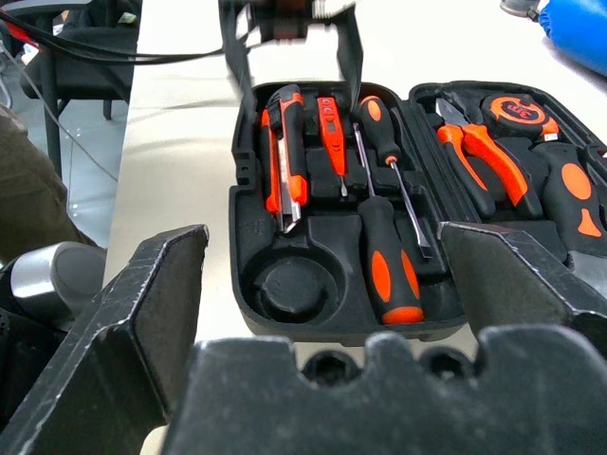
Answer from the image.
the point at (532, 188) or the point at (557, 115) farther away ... The point at (557, 115)
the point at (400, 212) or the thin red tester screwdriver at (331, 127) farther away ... The thin red tester screwdriver at (331, 127)
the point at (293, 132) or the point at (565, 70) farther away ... The point at (565, 70)
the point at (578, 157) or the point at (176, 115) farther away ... The point at (176, 115)
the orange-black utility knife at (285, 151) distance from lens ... 11 inches
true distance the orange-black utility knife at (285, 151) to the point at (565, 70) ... 15 inches
